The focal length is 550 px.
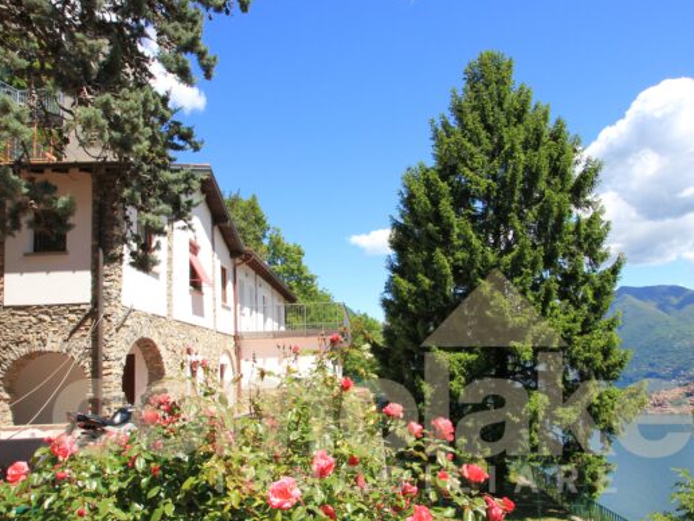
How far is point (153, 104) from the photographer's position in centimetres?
803

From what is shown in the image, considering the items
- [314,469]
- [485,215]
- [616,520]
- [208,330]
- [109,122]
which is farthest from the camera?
[208,330]

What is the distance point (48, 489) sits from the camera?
2.53 meters

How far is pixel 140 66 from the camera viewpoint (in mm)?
8543

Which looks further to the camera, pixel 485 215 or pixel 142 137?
pixel 485 215

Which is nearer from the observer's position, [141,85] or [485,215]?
[141,85]

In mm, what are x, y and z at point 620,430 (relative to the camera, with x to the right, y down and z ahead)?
(6906, 4282, 13423)

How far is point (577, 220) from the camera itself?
14375mm

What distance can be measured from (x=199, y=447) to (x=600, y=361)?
13012 millimetres

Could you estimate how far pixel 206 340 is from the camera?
1731 centimetres

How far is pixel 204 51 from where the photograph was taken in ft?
28.5

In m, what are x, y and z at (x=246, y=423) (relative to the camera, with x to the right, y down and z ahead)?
(-0.47, 0.78, 2.62)

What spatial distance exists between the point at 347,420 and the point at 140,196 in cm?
695

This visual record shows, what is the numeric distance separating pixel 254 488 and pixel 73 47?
7.15 metres

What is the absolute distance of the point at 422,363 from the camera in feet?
46.8

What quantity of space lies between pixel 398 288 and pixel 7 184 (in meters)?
9.13

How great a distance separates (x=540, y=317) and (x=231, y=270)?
11.9 metres

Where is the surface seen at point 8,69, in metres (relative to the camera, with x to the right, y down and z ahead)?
(-4.56, -2.57, 7.91)

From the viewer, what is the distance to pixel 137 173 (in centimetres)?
896

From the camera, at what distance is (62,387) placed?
48.7ft

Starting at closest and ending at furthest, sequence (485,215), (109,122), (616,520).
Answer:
(109,122)
(616,520)
(485,215)

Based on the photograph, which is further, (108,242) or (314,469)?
(108,242)

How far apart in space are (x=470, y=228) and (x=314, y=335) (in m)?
8.45
